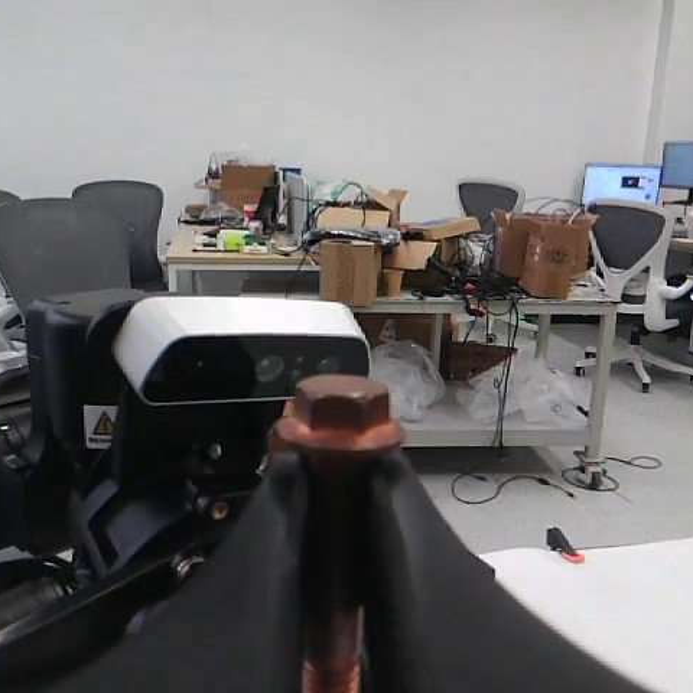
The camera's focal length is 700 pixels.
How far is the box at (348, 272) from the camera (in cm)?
212.4
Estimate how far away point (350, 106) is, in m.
3.557
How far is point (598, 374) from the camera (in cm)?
230.9
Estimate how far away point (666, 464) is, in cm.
246.5
